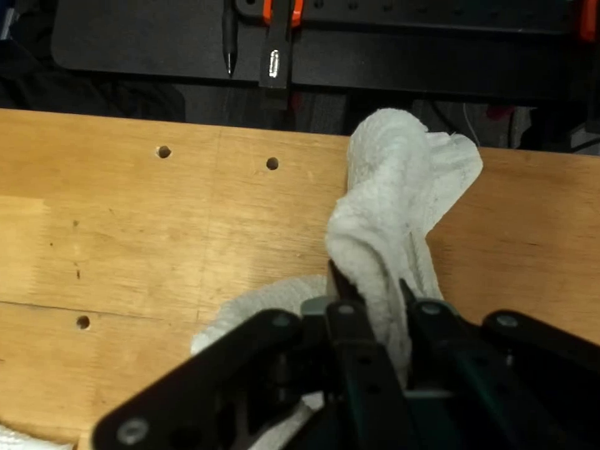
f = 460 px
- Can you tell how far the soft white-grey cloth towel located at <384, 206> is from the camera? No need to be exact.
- About 15 centimetres
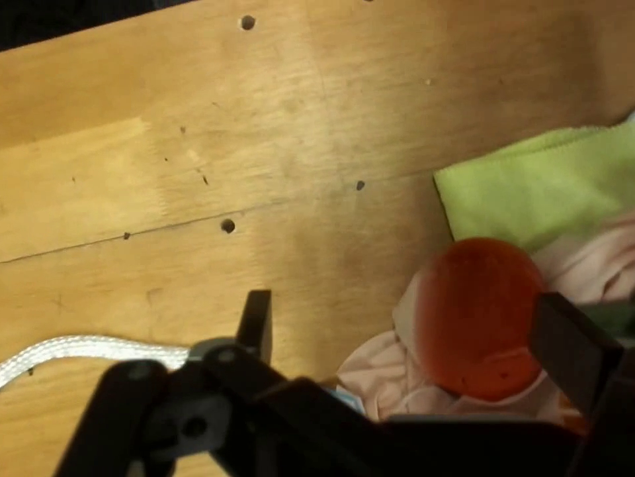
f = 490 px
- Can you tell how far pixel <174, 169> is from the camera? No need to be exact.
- About 33 centimetres
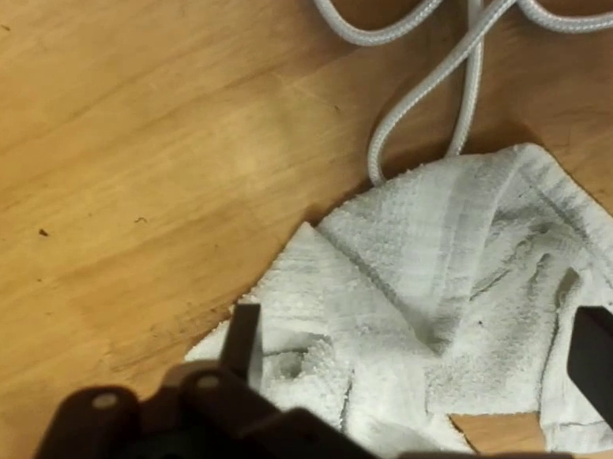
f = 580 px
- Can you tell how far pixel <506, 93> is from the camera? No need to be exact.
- About 24 centimetres
